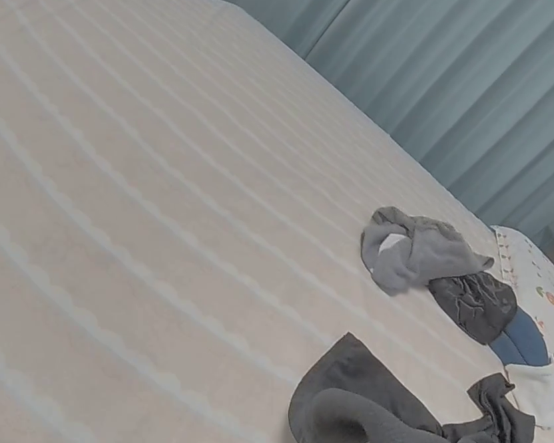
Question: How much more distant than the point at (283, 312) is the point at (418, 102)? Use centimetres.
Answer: 112.0cm.

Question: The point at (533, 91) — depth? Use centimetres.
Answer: 123.8cm.

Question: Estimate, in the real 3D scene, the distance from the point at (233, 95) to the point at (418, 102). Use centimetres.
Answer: 110.1cm.

